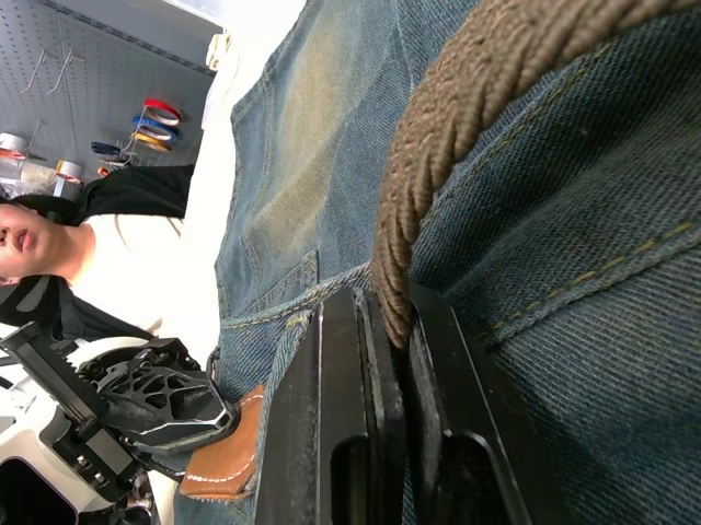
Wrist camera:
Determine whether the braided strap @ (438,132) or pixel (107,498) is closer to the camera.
The closer one is the braided strap @ (438,132).
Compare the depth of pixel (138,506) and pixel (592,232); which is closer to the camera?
I'd say pixel (592,232).
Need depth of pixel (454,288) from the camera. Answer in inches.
About 4.0 inches from the camera.
